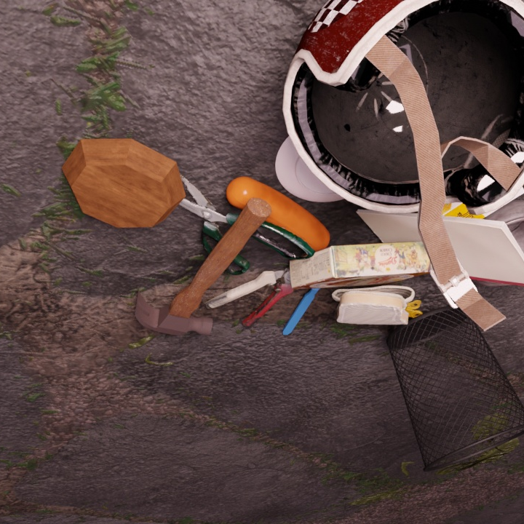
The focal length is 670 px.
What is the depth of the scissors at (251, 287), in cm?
94.5
